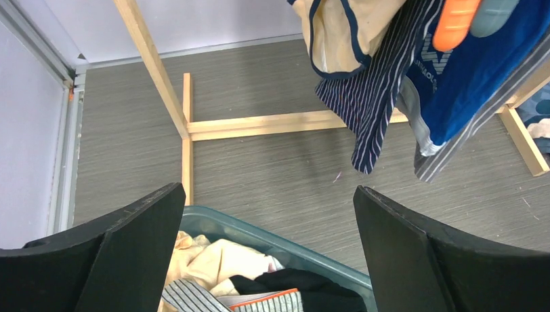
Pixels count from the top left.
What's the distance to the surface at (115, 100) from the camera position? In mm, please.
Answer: 555 mm.
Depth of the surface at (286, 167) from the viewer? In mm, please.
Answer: 499 mm.
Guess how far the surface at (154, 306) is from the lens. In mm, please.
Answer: 113 mm.
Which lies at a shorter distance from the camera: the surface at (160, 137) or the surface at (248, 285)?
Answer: The surface at (248, 285).
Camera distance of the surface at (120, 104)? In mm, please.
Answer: 551 mm.
